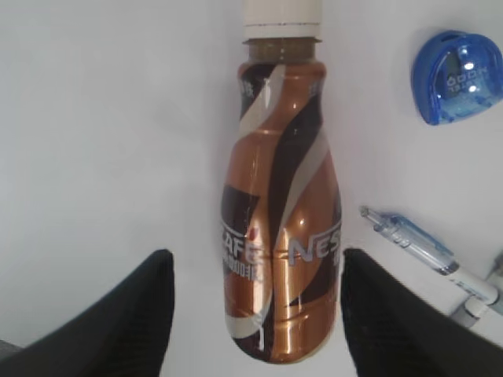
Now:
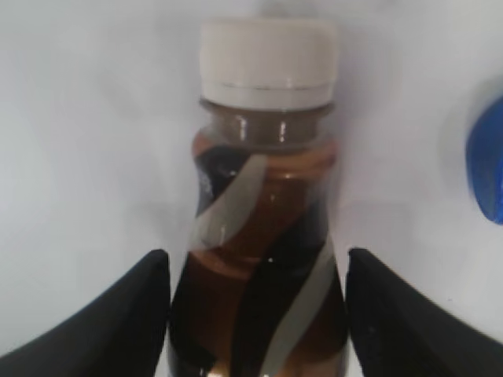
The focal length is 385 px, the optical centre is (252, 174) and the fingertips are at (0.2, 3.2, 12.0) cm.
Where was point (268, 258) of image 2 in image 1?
[288, 131]
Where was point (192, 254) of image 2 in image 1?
[239, 141]
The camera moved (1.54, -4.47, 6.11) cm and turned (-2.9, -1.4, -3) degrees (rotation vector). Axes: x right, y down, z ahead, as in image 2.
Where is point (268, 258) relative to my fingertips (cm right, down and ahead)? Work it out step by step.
In image 1: (288, 131)
Lens distortion: small
With the camera's turn undone = (288, 131) rotated by (2.9, 1.4, 3) degrees = (301, 113)
Parallax in y = 113 − 258 = -145 px
Pixels from centre = 113 − 174 = -61 px
Depth = (focal length × move down − pixels from centre × move ahead) / parallax = (385 × (-4.47) − (-61) × 6.11) / (-145) = (-1720.95 − (-372.71)) / (-145) = -1348.24 / (-145) = 9.3 cm
Right of the camera = (x − centre x) × depth / focal length = (268 − 252) × 9.3 / 385 = 0.4 cm
Down from the camera = (y − centre y) × depth / focal length = (258 − 174) × 9.3 / 385 = 2.0 cm
Offset = (right, down, depth) − fingertips = (0.4, 2.0, 9.3) − (0.2, 3.2, 12.0) = (0.2, -1.2, -2.7) cm
Between the fingers? no
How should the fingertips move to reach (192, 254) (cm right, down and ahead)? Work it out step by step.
In image 1: (239, 141)
Lens distortion: small
With the camera's turn undone = (239, 141) rotated by (2.9, 1.4, 3) degrees = (251, 121)
Parallax in y = 121 − 254 = -133 px
Pixels from centre = 121 − 174 = -53 px
Depth = (focal length × move down − pixels from centre × move ahead) / parallax = (385 × (-4.47) − (-53) × 6.11) / (-133) = (-1720.95 − (-323.83)) / (-133) = -1397.12 / (-133) = 10.5 cm
Right of the camera = (x − centre x) × depth / focal length = (192 − 252) × 10.5 / 385 = -1.6 cm
Down from the camera = (y − centre y) × depth / focal length = (254 − 174) × 10.5 / 385 = 2.2 cm
Offset = (right, down, depth) − fingertips = (-1.6, 2.2, 10.5) − (0.2, 3.2, 12.0) = (-1.8, -1.0, -1.5) cm
Between the fingers? maybe
